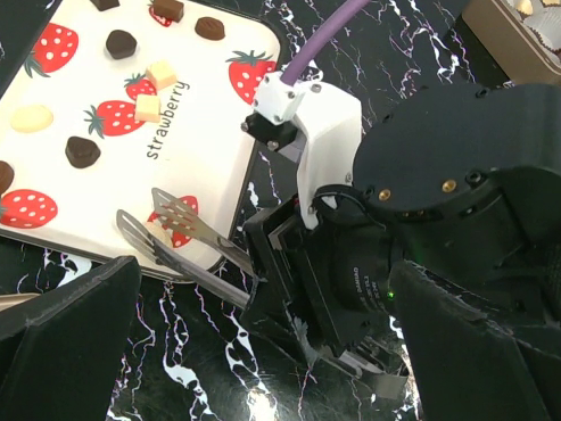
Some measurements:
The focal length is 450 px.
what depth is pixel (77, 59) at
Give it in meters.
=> Roughly 0.485 m from the viewpoint.
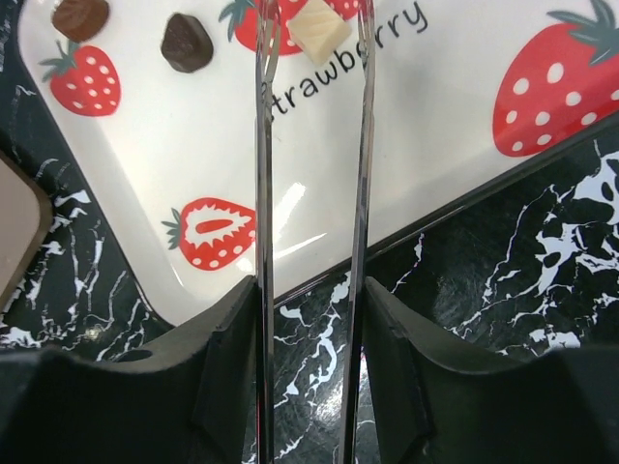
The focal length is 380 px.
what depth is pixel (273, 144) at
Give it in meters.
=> Roughly 0.227 m from the viewpoint.
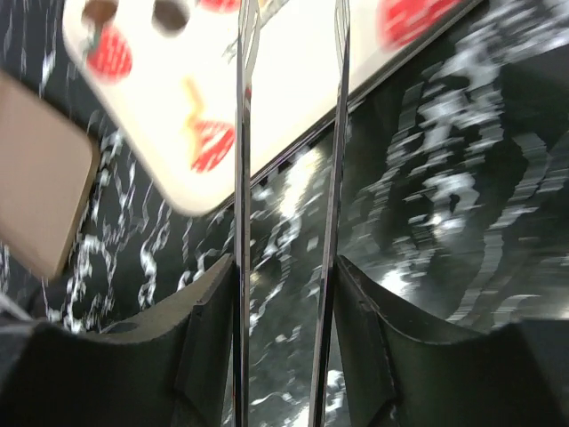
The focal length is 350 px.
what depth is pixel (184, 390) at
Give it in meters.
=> Roughly 0.073 m from the viewpoint.
